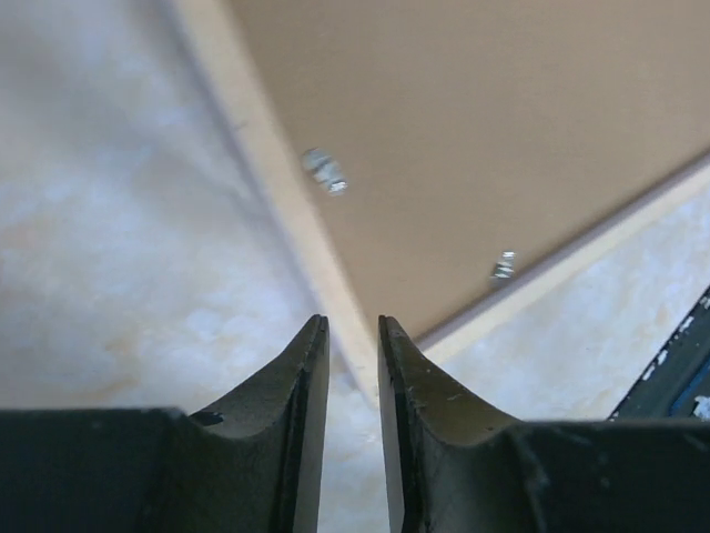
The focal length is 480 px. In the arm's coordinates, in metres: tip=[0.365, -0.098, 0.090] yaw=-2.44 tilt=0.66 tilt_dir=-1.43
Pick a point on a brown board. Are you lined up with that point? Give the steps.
Brown board: pixel (503, 116)
Where the gripper would land if it went straight down: (289, 258)
Offset right in the image ≈ 0.113 m
Offset up in the image ≈ 0.061 m
Image right, in the arm's axes = (cos(yaw), sin(yaw)) = (cos(-2.44), sin(-2.44)) = (-0.764, -0.645)
Image up, in the arm's axes = (-sin(yaw), cos(yaw)) = (0.645, -0.764)
Move = offset right × image right + offset up × image up = 0.113 × (-0.764, -0.645) + 0.061 × (0.645, -0.764) = (-0.047, -0.119) m
Goal = tip + move = (0.365, -0.098) + (-0.047, -0.119) = (0.318, -0.217) m
Distance to move = √((-0.047)² + (-0.119)²) = 0.128 m
Lined up (within 0.02 m)? 0.128 ≥ 0.02, so no
